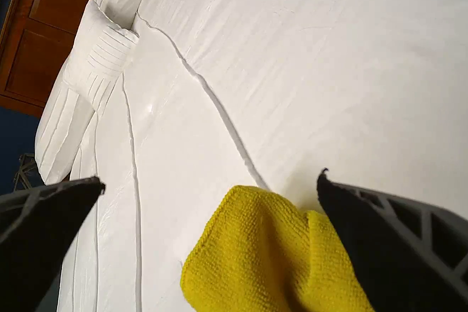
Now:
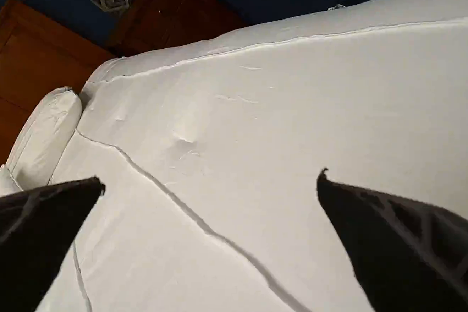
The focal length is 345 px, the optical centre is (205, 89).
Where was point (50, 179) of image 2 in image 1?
[136, 12]
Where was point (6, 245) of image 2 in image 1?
on the gripper
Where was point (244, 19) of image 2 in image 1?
out of view
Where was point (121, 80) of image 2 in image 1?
out of view
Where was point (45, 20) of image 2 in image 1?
out of view
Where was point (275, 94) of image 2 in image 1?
out of view
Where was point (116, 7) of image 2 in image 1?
out of view
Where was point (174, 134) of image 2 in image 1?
out of view
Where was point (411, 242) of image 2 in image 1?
on the gripper
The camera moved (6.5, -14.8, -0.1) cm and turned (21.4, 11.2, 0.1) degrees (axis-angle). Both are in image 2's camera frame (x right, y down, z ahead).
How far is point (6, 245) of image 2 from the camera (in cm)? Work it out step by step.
Same point in image 1: it moves with the camera, so can't triangulate
Depth by eye ≈ 7.1 cm
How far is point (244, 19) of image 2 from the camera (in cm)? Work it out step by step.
Same point in image 1: out of view, so can't triangulate
Depth by eye ≈ 202.8 cm
